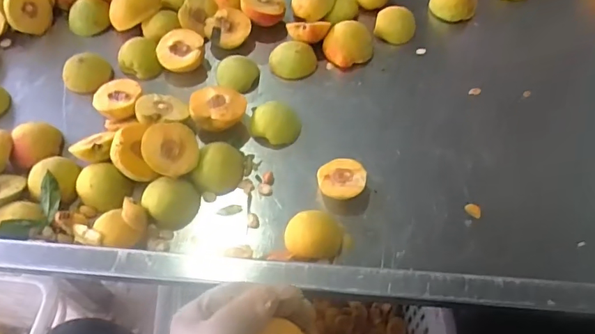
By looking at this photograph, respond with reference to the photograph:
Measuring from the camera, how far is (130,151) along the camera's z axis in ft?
1.63

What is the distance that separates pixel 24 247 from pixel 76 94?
9.64 inches

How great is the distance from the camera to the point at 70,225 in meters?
0.48

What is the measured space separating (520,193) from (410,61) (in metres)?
0.22

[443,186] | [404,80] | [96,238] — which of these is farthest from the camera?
[404,80]

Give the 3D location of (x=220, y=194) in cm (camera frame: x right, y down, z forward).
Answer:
(-8.3, 3.0, 50.9)

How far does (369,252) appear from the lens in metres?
0.47

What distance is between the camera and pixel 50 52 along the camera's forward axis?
64.5 cm

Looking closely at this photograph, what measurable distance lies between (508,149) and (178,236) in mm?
386

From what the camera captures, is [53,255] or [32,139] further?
[32,139]

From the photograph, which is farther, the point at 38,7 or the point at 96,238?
the point at 38,7

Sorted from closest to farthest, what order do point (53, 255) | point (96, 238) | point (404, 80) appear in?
1. point (53, 255)
2. point (96, 238)
3. point (404, 80)

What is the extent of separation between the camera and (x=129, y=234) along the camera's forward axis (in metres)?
0.47

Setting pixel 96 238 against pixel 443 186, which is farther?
pixel 443 186

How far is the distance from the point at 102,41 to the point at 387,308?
57.3 cm

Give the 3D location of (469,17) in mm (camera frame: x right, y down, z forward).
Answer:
(244, -212, 668)

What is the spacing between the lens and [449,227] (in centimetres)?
48.3

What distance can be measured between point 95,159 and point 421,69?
407 millimetres

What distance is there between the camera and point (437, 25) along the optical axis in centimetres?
65.6

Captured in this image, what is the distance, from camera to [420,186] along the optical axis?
0.52m

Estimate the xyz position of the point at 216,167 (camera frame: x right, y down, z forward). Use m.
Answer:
(-0.087, 0.000, 0.509)

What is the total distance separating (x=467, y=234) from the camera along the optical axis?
18.80 inches

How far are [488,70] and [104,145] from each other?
476mm
